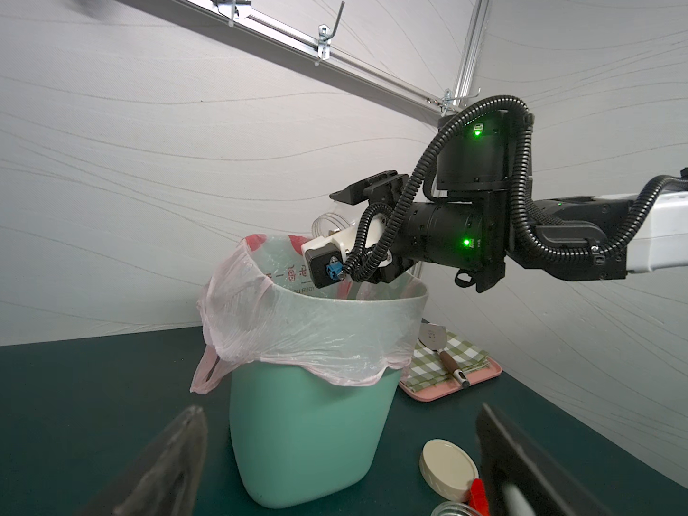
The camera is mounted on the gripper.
the mint-green bin at column 305, row 426 side relative to gripper (left/right) - Left
approach-axis distance from the gripper tips to the mint-green bin at column 305, row 426 - 15.5 cm
